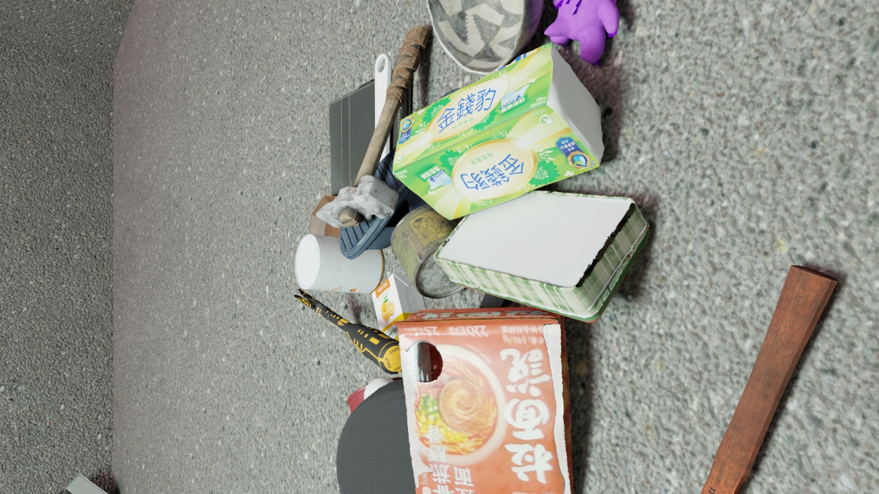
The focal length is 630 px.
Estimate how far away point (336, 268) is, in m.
0.885
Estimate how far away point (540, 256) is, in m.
0.597
